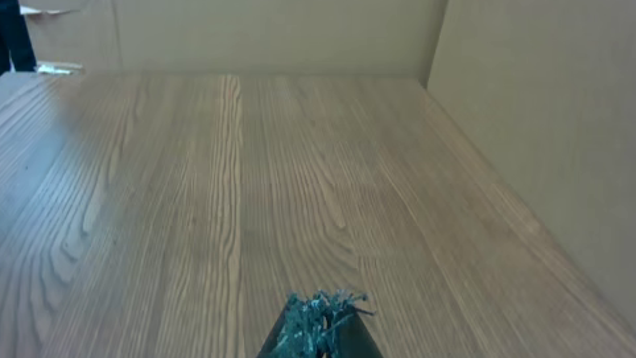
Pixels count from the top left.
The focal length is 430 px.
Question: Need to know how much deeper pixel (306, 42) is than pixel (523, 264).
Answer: 401 mm

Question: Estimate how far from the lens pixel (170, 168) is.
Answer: 594 mm

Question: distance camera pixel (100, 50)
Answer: 848 mm

